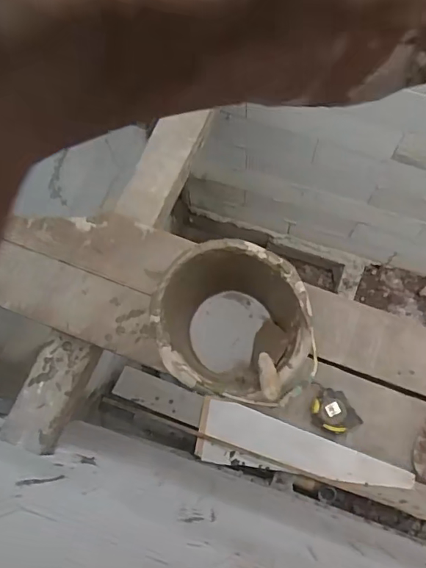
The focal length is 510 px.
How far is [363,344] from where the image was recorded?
1.120 m

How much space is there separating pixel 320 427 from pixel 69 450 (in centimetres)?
63.4

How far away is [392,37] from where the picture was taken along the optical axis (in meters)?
0.159

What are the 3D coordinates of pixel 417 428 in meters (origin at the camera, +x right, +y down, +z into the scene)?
(0.433, 0.308, 1.047)

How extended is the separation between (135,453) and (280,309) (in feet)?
5.826

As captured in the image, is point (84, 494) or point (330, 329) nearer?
point (84, 494)

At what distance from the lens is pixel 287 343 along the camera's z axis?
0.990 m

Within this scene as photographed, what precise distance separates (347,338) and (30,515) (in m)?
0.749

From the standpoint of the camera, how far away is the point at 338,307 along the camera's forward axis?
1.138 m

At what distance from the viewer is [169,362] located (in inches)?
36.98

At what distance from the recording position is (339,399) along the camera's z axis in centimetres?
104.6

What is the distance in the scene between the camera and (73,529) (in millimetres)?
595

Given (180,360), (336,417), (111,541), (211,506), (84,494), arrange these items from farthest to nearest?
(211,506) > (336,417) > (180,360) > (84,494) > (111,541)

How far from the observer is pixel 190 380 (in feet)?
3.038

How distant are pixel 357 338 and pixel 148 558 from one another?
692 millimetres

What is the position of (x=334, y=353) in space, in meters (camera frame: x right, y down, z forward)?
(0.269, 0.155, 1.113)

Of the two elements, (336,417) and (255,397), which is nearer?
(255,397)

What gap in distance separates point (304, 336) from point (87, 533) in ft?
1.630

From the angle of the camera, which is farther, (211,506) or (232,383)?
(211,506)

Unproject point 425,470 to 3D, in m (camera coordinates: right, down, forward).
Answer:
(0.441, 0.388, 1.019)

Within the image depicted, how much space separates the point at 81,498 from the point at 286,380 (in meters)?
0.390

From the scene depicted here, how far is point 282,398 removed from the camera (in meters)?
0.884

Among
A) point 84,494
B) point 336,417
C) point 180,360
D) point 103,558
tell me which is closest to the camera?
point 103,558
